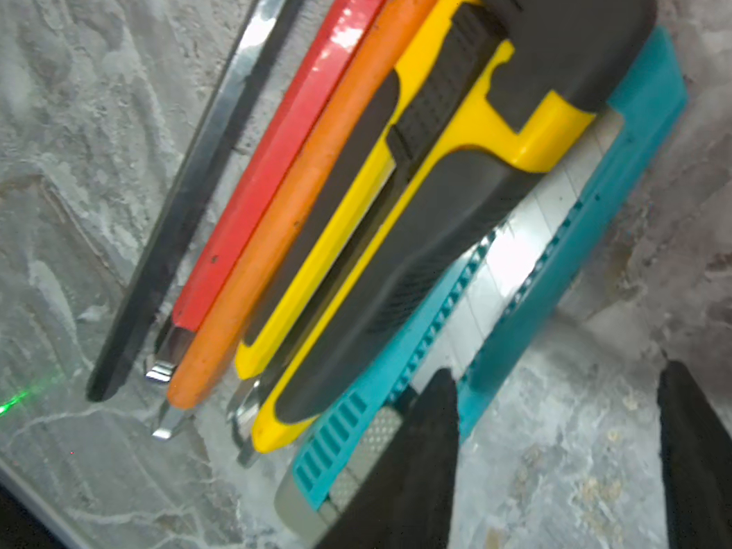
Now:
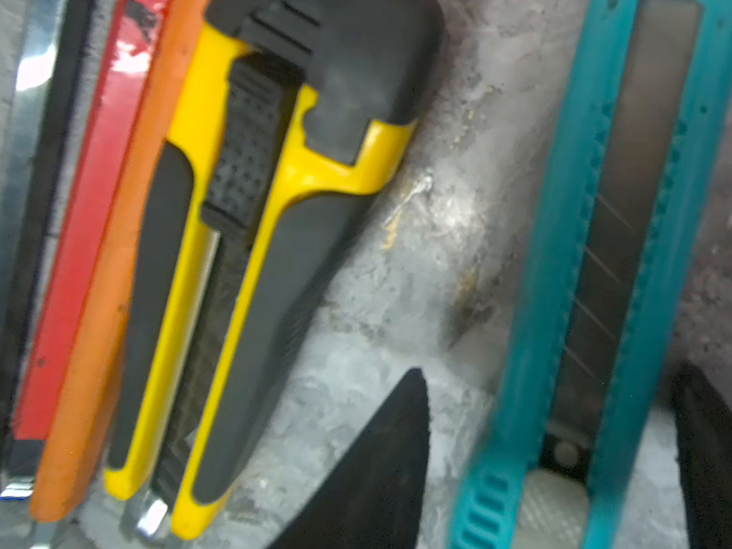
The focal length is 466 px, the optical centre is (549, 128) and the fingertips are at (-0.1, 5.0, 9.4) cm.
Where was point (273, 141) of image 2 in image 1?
[463, 84]
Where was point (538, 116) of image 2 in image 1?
[723, 111]
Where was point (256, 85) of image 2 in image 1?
[469, 27]
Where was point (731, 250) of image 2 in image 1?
out of view
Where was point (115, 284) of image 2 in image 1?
[298, 201]
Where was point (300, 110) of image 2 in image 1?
[494, 62]
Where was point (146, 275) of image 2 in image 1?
[324, 195]
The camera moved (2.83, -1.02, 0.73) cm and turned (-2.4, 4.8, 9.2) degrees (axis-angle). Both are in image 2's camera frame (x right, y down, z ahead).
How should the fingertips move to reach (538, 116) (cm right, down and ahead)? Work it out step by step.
Same point in image 1: (723, 111)
Lens distortion: small
With the camera's turn undone = (723, 111) rotated by (2.4, -4.8, -9.2) degrees = (674, 68)
Parallax in x = 674 - 538 = 136 px
Pixels from centre = 674 - 549 = 125 px
Depth = (focal length * move right - pixels from centre * move ahead) / parallax = (466 * 2.83 - 125 * 0.73) / 136 = (1318.78 - 91.25) / 136 = 1227.53 / 136 = 9.0 cm
Right of the camera = (x - centre x) * depth / focal length = (538 - 549) * 9.0 / 466 = -0.2 cm
Down from the camera = (y - centre y) * depth / focal length = (116 - 128) * 9.0 / 466 = -0.2 cm
From the fingertips = (right, down, depth) - fingertips = (-0.2, -0.2, 9.0) - (-0.1, 5.0, 9.4) = (-0.1, -5.2, -0.4) cm
Between the fingers? no
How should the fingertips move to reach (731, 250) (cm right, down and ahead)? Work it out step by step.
Same point in image 1: out of view, so can't triangulate
Estimated depth: about 8.8 cm
Right of the camera = (x - centre x) * depth / focal length = (731 - 549) * 8.8 / 466 = 3.4 cm
Down from the camera = (y - centre y) * depth / focal length = (250 - 128) * 8.8 / 466 = 2.3 cm
From the fingertips = (right, down, depth) - fingertips = (3.4, 2.3, 8.8) - (-0.1, 5.0, 9.4) = (3.5, -2.7, -0.6) cm
Between the fingers? no
